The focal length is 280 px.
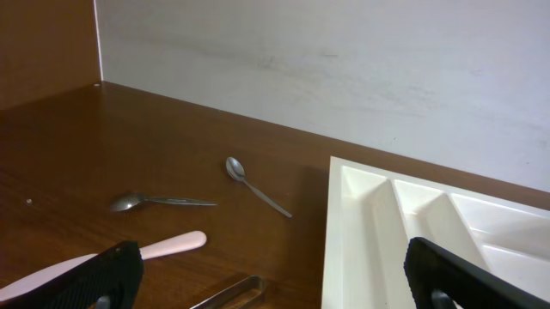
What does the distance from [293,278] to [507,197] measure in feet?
1.540

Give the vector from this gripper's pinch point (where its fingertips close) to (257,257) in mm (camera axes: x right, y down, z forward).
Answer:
(-20, 79, 212)

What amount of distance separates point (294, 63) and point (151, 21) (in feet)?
1.094

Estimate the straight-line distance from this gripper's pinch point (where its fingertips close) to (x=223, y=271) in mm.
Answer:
215

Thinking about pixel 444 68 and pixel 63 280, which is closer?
pixel 63 280

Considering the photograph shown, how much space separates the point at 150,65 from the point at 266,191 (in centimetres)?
45.9

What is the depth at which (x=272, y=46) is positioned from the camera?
56.5 cm

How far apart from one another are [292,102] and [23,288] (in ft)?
1.644

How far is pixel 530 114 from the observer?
49.5cm

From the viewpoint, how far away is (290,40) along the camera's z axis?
0.550 m

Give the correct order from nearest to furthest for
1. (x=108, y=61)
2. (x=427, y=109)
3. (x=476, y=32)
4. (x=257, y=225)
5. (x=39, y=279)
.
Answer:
(x=39, y=279), (x=257, y=225), (x=476, y=32), (x=427, y=109), (x=108, y=61)

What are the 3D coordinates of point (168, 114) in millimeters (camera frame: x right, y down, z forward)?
(-227, -87, 591)

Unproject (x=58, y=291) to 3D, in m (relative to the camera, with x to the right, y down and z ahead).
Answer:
(-0.048, 0.030, 0.061)

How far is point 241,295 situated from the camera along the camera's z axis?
10.43 inches

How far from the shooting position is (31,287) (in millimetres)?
231

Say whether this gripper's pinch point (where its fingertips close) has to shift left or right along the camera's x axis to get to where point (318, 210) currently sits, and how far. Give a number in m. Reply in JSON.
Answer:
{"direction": "right", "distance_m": 0.061}

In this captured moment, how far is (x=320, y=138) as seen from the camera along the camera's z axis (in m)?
0.605

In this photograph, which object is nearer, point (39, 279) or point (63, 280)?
point (63, 280)

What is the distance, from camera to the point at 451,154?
0.563m

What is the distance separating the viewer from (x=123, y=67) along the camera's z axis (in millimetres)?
678

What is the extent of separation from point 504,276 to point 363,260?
175mm

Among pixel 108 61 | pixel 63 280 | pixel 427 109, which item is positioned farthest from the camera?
pixel 108 61

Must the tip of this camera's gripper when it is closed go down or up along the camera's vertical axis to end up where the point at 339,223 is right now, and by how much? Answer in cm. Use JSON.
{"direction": "down", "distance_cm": 4.0}

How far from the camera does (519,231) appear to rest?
15.65 inches

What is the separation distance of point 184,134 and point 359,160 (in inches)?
13.41

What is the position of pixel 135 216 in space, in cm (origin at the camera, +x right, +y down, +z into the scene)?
(-16.6, 7.3, 32.8)

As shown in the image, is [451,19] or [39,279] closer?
[39,279]
